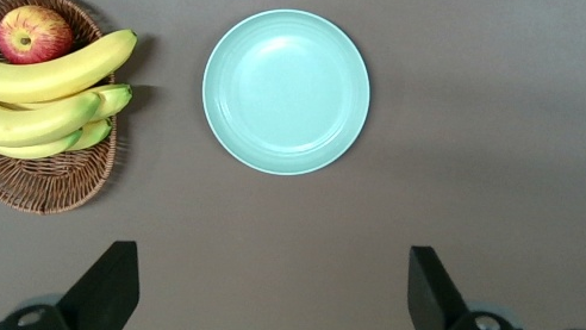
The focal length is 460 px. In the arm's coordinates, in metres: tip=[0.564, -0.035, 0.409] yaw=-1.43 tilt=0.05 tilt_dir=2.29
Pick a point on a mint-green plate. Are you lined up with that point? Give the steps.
Mint-green plate: at (287, 86)
Where the gripper would land: (309, 108)
Offset right in the picture ≈ -0.025 m
Offset up in the picture ≈ 0.029 m
Picture right, in the arm's axes = (cos(yaw), sin(yaw)) = (cos(-1.43), sin(-1.43)) = (0.140, -0.990)
Picture up, in the arm's axes = (-sin(yaw), cos(yaw)) = (0.990, 0.140)
Move = offset right · picture right + offset up · picture up = -0.025 · (0.140, -0.990) + 0.029 · (0.990, 0.140) = (0.025, 0.029) m
New position = tip + move = (0.564, -0.035) + (0.025, 0.029) = (0.589, -0.006) m
Distance to move = √(0.025² + 0.029²) = 0.038 m
Lined up (within 0.02 m)? 0.038 ≥ 0.02, so no
